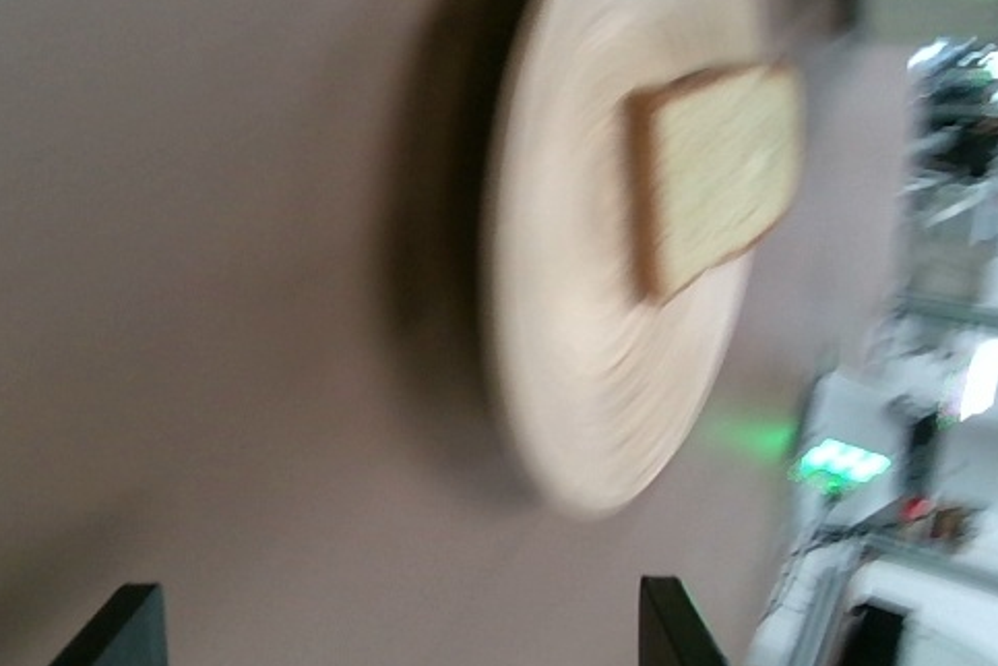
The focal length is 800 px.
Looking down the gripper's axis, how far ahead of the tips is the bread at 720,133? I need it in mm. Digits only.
287
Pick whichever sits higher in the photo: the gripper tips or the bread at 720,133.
the bread at 720,133
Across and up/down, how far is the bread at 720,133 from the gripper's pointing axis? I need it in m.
right by 0.154 / up by 0.125
